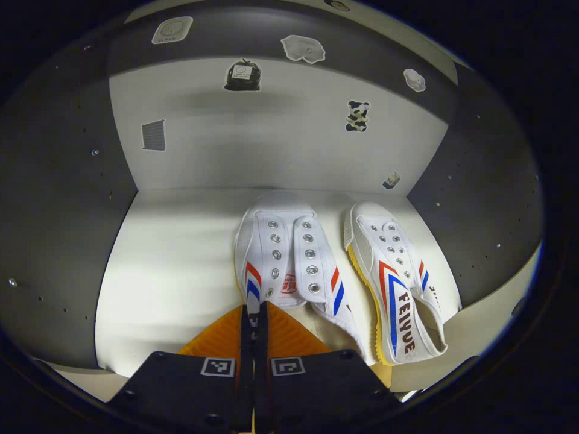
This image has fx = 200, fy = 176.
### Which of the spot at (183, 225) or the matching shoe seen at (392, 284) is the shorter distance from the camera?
the matching shoe seen at (392, 284)

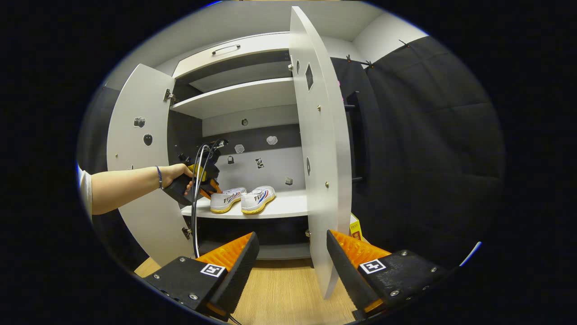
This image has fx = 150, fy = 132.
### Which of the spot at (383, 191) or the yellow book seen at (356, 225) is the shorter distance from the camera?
the yellow book seen at (356, 225)

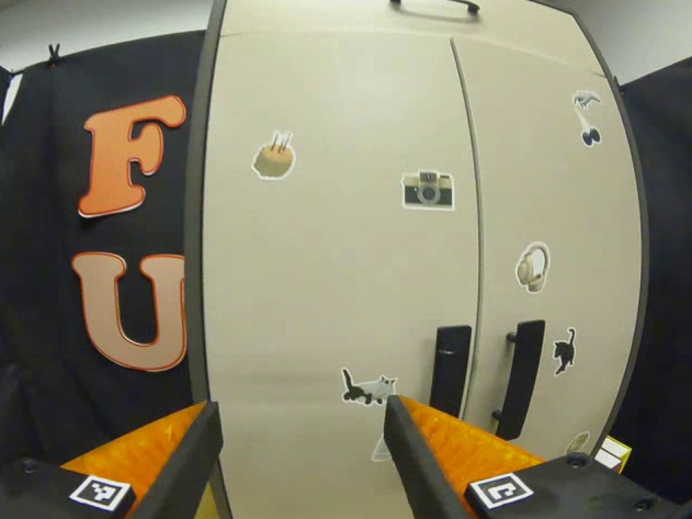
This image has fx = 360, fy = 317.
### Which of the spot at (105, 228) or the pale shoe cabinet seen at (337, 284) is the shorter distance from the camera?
the pale shoe cabinet seen at (337, 284)

